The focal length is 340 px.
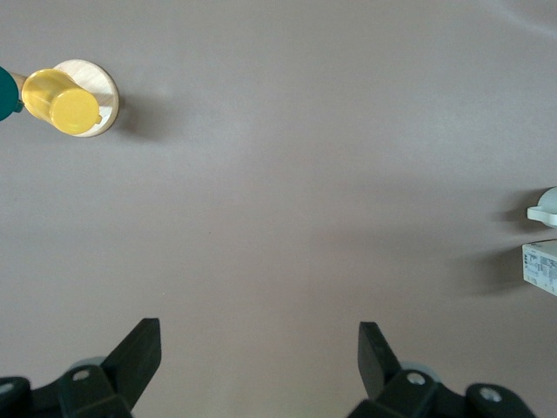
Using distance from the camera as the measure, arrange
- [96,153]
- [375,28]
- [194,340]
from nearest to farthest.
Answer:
[375,28], [96,153], [194,340]

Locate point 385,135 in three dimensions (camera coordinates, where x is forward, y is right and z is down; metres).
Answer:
(0.598, 0.186, -0.137)

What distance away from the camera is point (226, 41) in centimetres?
57.7

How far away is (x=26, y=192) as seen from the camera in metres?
0.629

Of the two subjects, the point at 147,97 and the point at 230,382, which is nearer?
the point at 147,97

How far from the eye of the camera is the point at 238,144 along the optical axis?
0.606 meters

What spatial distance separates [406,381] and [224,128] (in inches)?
21.90

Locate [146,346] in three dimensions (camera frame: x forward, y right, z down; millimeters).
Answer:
(136, -55, 54)

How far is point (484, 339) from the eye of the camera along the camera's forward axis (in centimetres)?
65.9

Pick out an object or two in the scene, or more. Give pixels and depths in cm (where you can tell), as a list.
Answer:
- cup [546, 206]
- milk [540, 267]: 58.5 cm

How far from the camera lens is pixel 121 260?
648 mm

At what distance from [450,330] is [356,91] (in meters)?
0.490

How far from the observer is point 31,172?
623 mm

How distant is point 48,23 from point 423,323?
0.875 m

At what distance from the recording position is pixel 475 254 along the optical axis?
0.630m

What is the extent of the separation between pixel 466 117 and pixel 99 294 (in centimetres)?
76.3

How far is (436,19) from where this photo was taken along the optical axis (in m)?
0.564

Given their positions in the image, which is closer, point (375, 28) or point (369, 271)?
point (375, 28)
